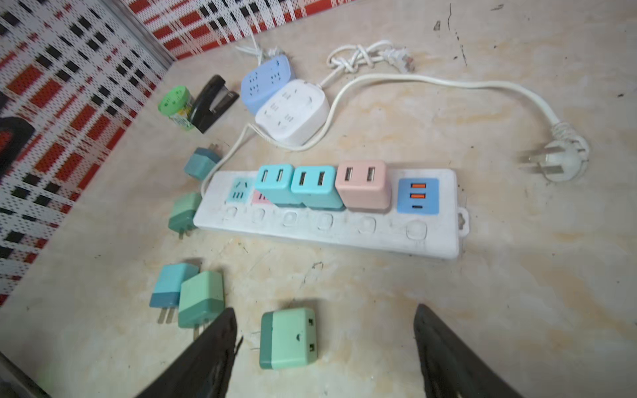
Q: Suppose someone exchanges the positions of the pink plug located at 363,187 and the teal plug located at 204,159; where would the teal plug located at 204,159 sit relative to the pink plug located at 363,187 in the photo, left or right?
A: right
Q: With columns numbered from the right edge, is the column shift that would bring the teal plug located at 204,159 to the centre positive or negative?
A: negative
